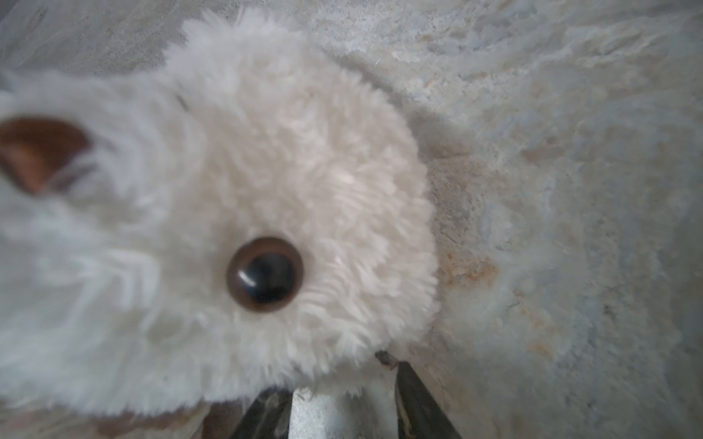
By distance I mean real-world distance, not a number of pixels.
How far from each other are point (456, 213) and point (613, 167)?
0.066 m

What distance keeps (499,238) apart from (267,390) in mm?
110

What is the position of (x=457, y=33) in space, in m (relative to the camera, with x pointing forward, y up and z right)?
(0.141, 0.108, 0.068)

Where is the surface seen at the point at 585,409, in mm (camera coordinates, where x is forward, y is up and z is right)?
(92, -60, 92)

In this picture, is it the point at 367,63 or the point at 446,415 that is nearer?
the point at 446,415

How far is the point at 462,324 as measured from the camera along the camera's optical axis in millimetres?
108

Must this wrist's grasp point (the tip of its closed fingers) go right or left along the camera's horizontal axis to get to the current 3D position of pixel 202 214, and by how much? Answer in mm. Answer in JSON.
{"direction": "left", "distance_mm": 32}

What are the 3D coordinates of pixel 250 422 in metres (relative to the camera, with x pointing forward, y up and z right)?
(0.066, -0.046, -0.023)

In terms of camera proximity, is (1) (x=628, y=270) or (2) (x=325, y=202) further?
(1) (x=628, y=270)

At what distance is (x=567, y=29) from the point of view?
0.413 feet

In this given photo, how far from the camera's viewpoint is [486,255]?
0.112m

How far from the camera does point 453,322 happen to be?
0.357 feet

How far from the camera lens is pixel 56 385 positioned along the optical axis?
0.180 ft

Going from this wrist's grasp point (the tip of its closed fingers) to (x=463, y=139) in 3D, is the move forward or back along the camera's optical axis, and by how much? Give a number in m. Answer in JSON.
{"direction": "forward", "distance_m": 0.032}

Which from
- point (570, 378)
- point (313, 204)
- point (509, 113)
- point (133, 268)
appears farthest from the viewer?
point (509, 113)

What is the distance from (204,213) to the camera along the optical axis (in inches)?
2.40

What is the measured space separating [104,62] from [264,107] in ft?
0.875

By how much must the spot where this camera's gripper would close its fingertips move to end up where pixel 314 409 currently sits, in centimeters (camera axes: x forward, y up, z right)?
(2.0, -2.5, -1.0)

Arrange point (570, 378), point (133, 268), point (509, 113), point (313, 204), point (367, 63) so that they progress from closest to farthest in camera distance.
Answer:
point (133, 268) < point (313, 204) < point (570, 378) < point (509, 113) < point (367, 63)

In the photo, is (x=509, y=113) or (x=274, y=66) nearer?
(x=274, y=66)

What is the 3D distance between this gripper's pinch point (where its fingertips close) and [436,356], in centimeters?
4.6

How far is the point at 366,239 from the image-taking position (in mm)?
79

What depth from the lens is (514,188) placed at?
0.378ft

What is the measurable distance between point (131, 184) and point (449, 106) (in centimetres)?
14.1

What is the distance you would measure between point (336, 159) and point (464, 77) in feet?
0.350

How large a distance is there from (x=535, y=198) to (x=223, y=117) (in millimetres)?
130

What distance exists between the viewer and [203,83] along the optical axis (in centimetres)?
6.9
